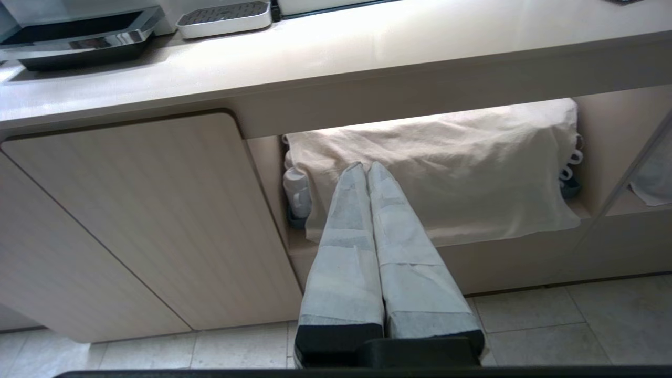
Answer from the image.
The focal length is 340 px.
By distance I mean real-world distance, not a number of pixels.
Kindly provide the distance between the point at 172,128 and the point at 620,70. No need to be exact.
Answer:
Close to 75 centimeters.
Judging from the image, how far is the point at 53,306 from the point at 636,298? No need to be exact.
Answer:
Roughly 181 centimeters.
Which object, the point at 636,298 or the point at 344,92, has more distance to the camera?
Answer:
The point at 636,298, it's more distant.
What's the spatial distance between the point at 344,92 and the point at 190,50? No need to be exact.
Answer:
Roughly 33 centimeters.
